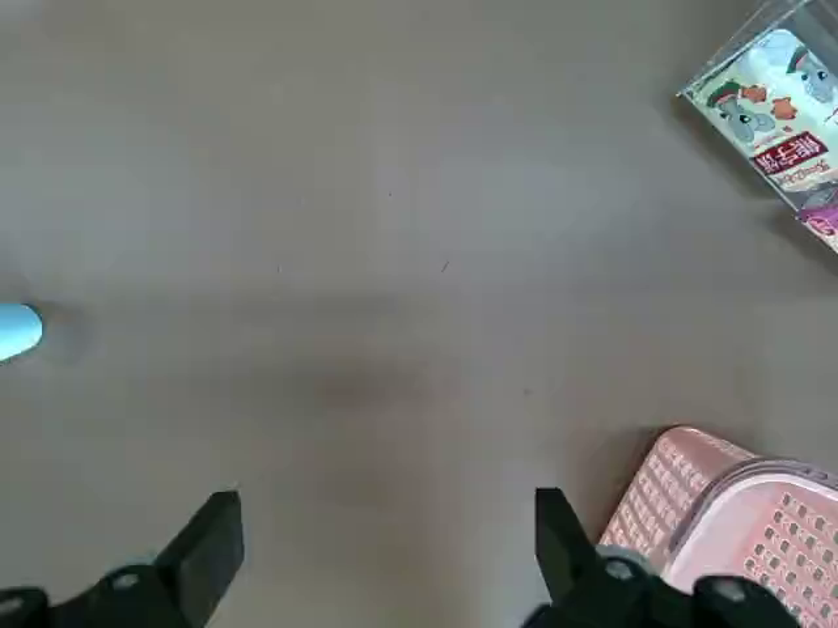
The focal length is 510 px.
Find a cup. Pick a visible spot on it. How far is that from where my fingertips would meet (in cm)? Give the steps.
Where the fingertips would meet: at (392, 493), depth ≈ 15.6 cm
Cup: at (17, 331), depth ≈ 57.4 cm
Ahead = object depth - fingertip depth = 57.4 - 15.6 = 41.8 cm
Right of the fingertips ≈ -45.2 cm
Down from the fingertips ≈ -3.7 cm
Straight-line distance = √(ahead² + right² + down²) = √(41.8² + (-45.2)² + (-3.7)²) = 61.7 cm
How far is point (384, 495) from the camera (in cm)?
62.6
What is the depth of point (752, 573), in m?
0.596
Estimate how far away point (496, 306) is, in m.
0.583
